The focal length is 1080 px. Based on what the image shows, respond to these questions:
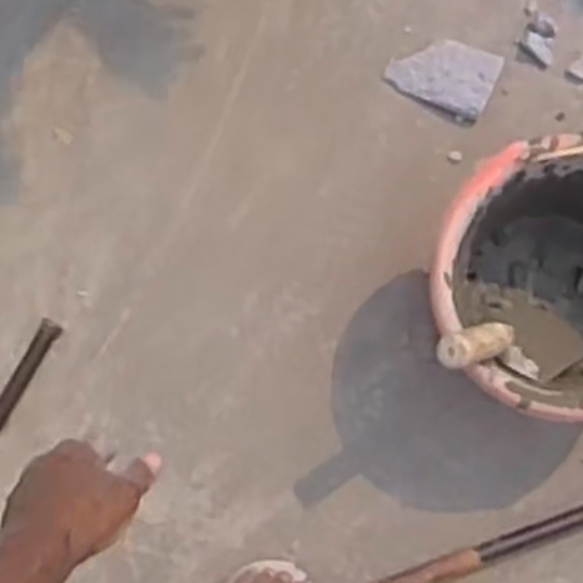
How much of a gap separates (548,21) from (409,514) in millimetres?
622

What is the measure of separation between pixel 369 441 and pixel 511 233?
0.995ft

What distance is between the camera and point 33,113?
52.10 inches

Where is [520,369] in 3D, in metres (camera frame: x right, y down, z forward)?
(0.246, 0.084, 1.173)

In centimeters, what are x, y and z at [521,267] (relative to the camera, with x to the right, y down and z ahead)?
(27.5, -2.9, 130.2)

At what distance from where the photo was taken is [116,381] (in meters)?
1.31

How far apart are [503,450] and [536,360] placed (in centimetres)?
12.7

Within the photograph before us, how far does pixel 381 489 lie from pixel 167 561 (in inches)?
10.62

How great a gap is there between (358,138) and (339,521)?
46.2 centimetres

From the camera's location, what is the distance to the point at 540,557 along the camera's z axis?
1.27 metres

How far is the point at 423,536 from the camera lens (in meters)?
1.29

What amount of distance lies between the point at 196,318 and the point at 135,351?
0.08m

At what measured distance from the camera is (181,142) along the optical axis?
1.32m

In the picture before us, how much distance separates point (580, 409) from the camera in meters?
1.10

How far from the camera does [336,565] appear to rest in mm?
1287

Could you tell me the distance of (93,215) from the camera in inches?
52.07

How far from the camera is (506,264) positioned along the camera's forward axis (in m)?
1.30

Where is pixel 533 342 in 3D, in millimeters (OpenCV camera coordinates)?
(279, 59, 1257)
